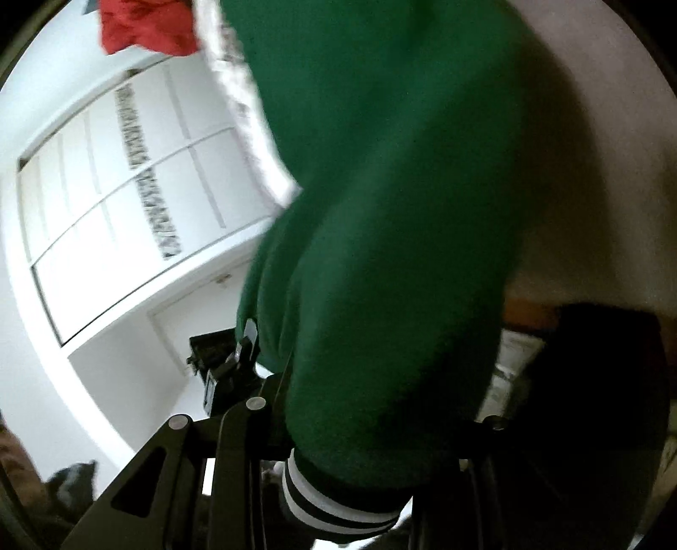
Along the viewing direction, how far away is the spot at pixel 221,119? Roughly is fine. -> about 1.2 m
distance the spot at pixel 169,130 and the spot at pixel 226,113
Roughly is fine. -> about 0.4 m
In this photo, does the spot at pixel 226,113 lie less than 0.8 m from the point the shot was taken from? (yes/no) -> no
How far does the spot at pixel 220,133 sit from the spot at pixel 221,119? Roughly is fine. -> about 0.1 m
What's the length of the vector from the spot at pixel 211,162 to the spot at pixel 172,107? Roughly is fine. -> about 0.5 m
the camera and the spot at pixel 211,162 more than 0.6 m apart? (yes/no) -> yes
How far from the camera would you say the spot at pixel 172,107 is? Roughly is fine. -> about 1.1 m
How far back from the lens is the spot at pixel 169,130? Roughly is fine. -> about 1.1 m
